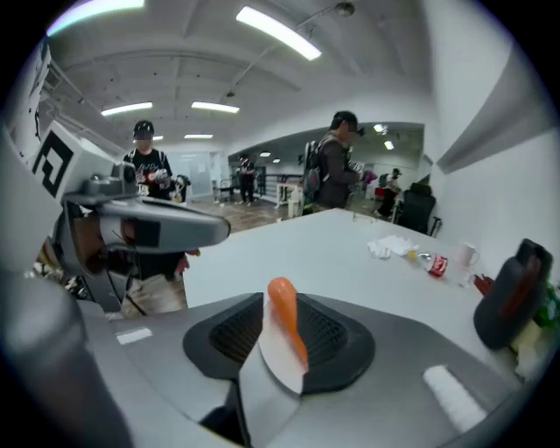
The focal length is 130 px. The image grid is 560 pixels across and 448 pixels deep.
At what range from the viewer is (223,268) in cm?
31.3

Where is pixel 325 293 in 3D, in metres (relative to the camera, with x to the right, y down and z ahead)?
(0.092, 0.137, 0.247)

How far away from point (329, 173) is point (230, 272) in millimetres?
939

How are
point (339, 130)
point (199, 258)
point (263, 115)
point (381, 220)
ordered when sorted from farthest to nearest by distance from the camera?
1. point (263, 115)
2. point (339, 130)
3. point (381, 220)
4. point (199, 258)

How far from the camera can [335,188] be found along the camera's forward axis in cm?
98.6

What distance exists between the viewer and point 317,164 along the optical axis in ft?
3.141

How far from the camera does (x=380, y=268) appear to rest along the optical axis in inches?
12.21

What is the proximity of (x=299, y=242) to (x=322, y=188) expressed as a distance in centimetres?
75.0

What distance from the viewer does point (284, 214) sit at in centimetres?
322.5

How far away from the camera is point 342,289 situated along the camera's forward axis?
0.836 feet

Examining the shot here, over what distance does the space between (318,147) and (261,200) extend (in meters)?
3.888

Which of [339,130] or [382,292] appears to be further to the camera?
[339,130]

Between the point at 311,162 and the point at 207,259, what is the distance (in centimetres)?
96.8

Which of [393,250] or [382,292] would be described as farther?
[393,250]

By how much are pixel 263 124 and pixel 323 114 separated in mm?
2064

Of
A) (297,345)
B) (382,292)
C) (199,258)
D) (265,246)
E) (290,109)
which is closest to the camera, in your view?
(297,345)

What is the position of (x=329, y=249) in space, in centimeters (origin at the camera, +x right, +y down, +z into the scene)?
(15.9, 7.5, 40.9)

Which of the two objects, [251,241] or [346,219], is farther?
[346,219]

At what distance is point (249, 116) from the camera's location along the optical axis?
382.5cm

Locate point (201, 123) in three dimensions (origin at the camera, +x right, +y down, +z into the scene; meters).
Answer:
(-3.081, -4.050, 3.995)

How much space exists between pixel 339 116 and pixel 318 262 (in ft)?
3.561

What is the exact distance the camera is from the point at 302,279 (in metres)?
0.287

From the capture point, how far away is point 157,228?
0.070 metres
